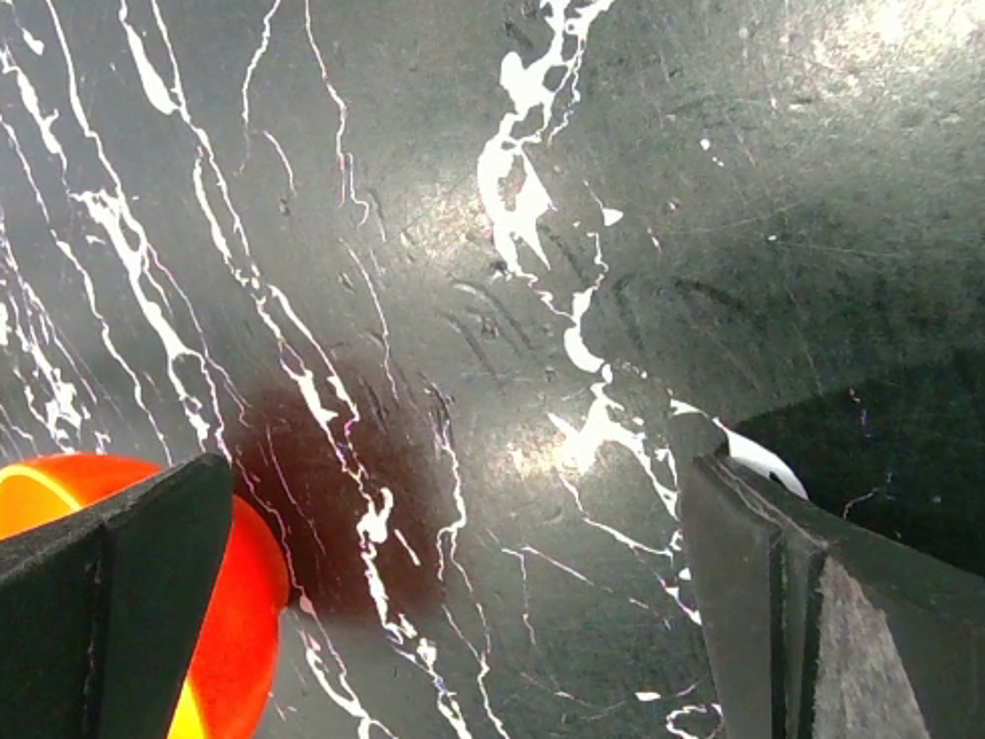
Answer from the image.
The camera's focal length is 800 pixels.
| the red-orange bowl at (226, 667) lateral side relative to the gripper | Left. |
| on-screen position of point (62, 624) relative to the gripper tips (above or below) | Below. |
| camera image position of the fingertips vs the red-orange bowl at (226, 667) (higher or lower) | Higher. |
